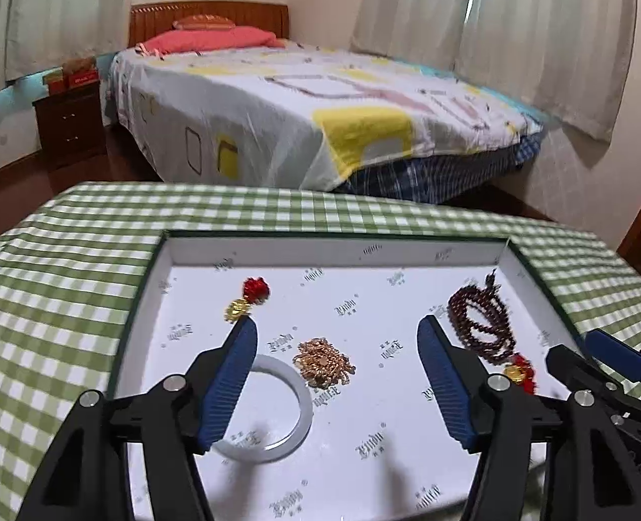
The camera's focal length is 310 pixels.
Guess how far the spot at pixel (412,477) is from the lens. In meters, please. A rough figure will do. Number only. 0.14
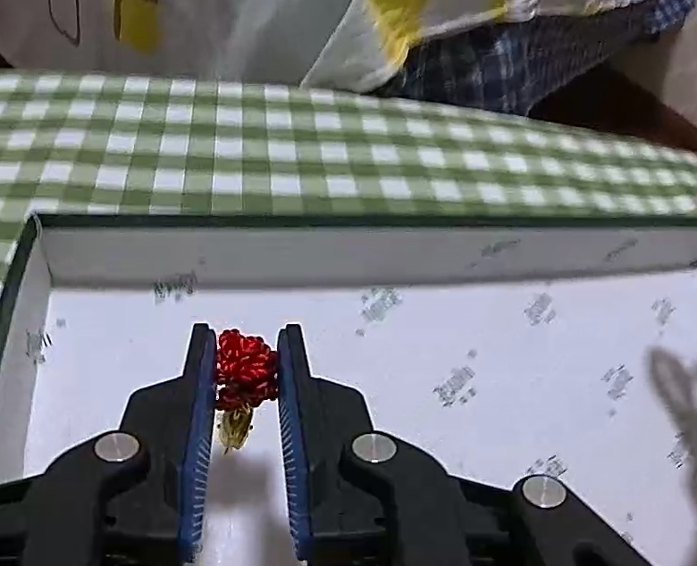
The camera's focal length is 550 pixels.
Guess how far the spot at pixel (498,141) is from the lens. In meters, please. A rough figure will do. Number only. 0.34
